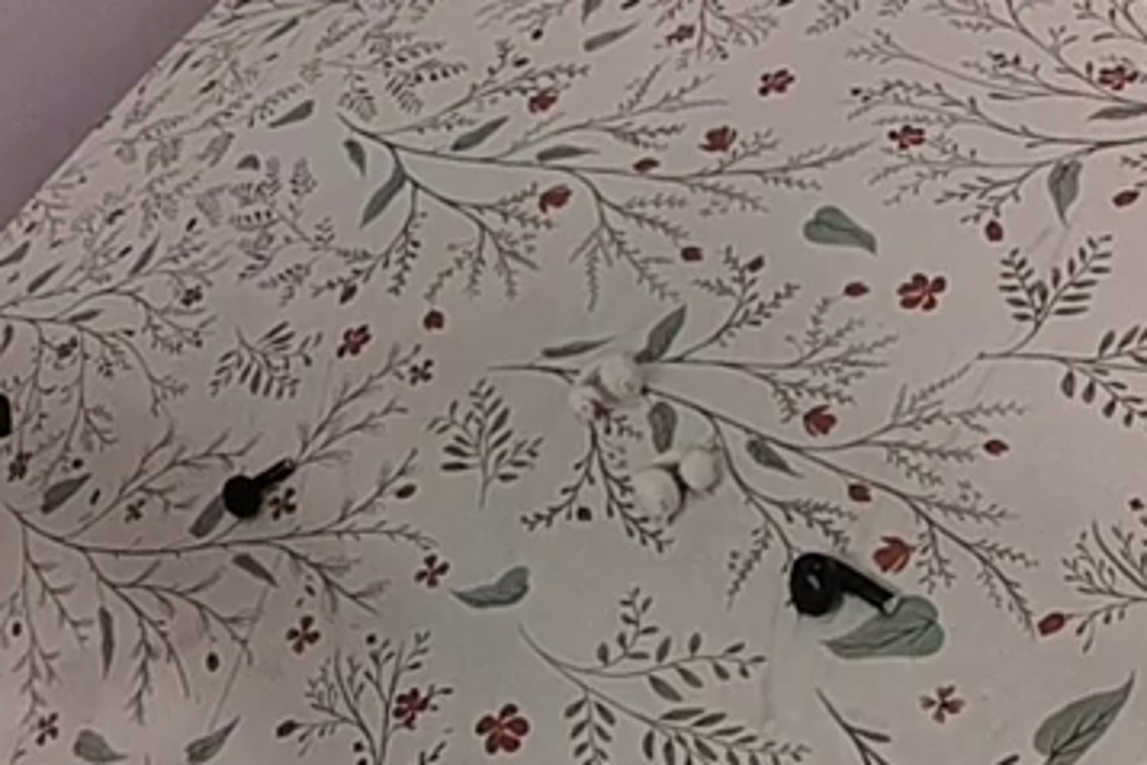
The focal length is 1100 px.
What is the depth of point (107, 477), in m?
0.457
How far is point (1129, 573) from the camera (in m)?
0.288
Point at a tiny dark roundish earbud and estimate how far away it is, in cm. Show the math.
Location: (817, 583)
Opposite edges: (788, 585), (885, 585)
Apparent size = 885 - 788 = 97 px
Real size: about 2.8 cm
Distance = focal length * real size / apparent size = 1100 * 2.8 / 97 = 31.8 cm
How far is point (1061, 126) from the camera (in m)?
0.395
